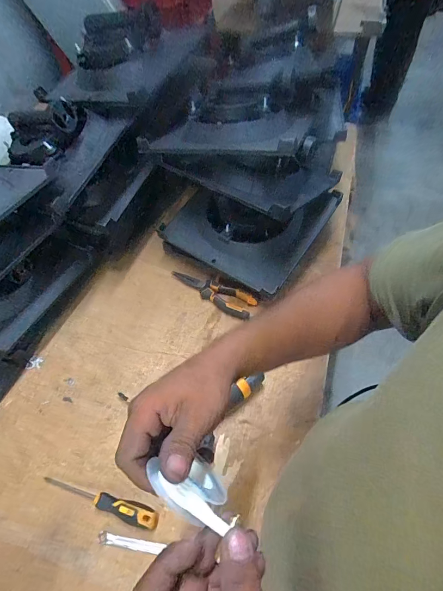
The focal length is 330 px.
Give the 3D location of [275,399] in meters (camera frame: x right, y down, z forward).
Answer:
(0.095, 0.184, 0.582)

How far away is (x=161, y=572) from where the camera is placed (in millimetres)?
197

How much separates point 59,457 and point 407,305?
0.57 metres

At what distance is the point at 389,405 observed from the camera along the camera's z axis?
0.741 ft

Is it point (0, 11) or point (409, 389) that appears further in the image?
point (0, 11)

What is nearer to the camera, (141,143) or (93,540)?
(93,540)

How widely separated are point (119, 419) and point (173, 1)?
1136mm

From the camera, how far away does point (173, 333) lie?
0.67 metres

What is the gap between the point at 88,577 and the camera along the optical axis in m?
0.45

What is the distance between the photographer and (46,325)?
2.210 ft

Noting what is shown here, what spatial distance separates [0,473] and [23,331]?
0.804ft

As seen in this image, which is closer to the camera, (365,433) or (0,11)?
(365,433)

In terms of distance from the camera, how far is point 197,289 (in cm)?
72.2

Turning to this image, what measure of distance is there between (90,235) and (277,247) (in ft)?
1.30

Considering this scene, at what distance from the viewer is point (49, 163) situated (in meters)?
0.56

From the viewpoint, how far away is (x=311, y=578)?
24.8 cm

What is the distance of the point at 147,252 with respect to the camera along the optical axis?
790mm

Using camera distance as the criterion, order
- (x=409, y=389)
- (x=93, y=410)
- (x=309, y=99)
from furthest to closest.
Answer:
1. (x=309, y=99)
2. (x=93, y=410)
3. (x=409, y=389)

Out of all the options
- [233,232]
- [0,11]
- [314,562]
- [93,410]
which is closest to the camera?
[314,562]

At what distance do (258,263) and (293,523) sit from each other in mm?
462

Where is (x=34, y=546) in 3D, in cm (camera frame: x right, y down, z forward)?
(-27.2, 36.5, 47.6)

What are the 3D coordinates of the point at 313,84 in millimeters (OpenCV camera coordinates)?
(230, -529, 821)

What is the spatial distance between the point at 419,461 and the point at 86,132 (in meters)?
0.71
